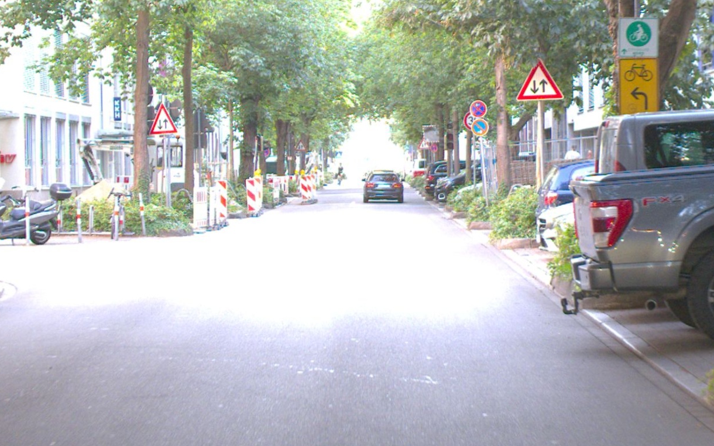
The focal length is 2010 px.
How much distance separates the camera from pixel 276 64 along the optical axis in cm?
7072

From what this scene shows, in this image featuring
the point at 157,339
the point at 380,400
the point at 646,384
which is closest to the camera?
the point at 380,400

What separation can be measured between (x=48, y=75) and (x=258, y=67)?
947 centimetres

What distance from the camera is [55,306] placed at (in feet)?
71.3

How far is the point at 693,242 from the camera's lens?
15931 millimetres

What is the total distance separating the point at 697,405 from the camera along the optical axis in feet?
42.5

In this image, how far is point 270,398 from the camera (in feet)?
42.9

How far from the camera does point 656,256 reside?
15968 mm

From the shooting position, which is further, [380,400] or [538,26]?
[538,26]

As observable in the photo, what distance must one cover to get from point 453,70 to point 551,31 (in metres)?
33.6

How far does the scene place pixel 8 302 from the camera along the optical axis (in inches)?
902

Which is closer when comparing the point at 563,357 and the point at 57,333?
the point at 563,357

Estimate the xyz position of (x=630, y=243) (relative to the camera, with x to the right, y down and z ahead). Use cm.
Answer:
(218, 16, 1597)

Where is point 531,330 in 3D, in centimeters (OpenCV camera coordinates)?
(159, 98, 1837)

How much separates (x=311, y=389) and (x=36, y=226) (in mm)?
28601

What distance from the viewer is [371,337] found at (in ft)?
57.4

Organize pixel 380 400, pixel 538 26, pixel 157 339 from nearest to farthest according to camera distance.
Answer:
pixel 380 400 < pixel 157 339 < pixel 538 26

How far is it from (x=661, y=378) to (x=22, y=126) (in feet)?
169

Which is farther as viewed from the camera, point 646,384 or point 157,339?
point 157,339

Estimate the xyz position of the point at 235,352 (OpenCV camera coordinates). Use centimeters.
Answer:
(-99, 104, 1632)

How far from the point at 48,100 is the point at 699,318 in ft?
163

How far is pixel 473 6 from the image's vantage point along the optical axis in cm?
3561

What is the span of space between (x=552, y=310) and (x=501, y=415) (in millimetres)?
8591
